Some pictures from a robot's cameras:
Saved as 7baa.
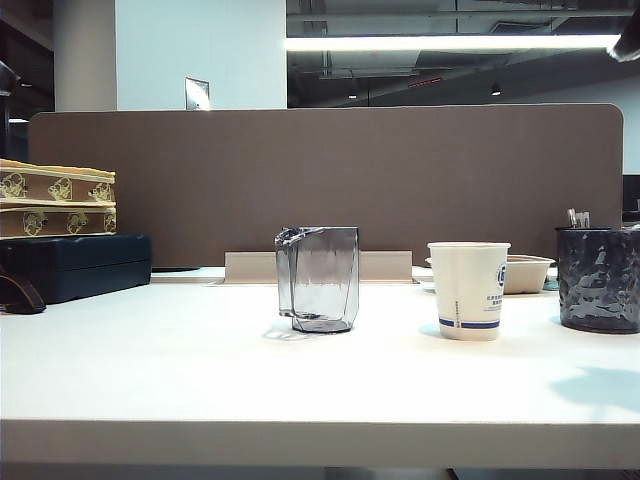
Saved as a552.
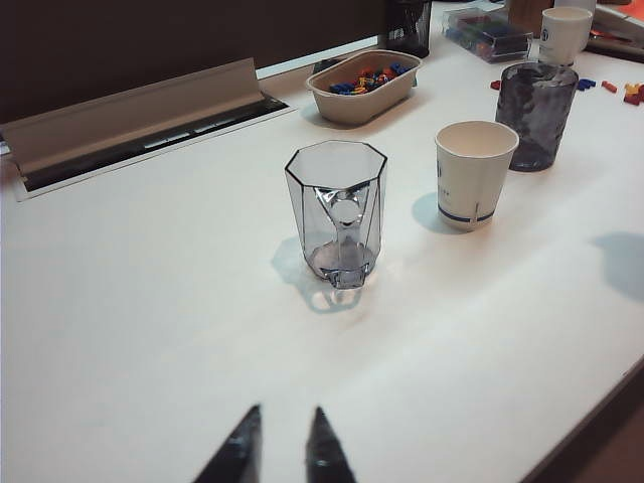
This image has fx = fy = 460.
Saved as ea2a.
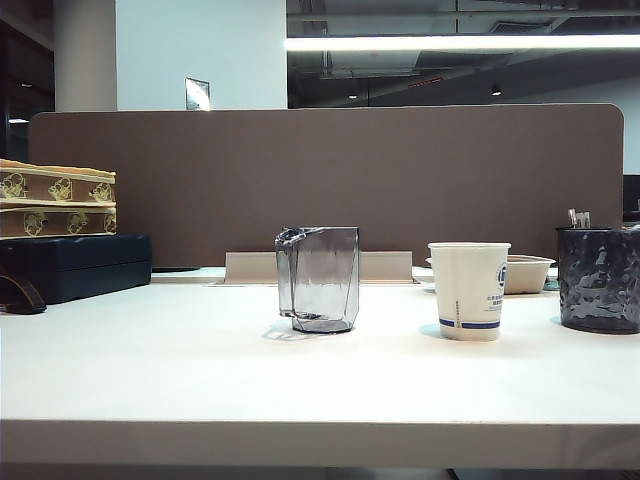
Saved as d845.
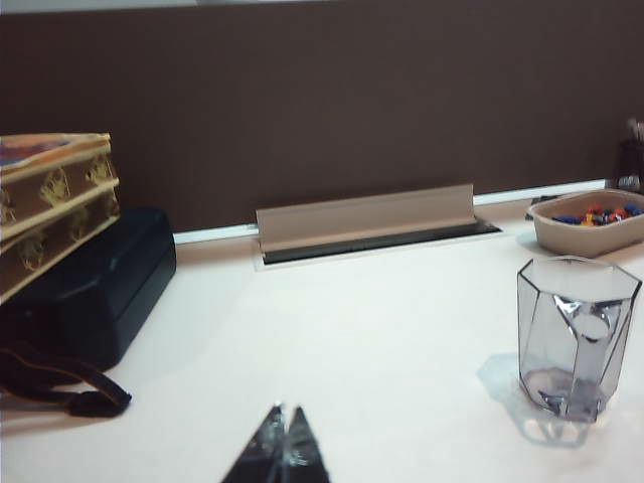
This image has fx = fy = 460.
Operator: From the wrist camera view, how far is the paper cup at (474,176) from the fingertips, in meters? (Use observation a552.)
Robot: about 0.343 m
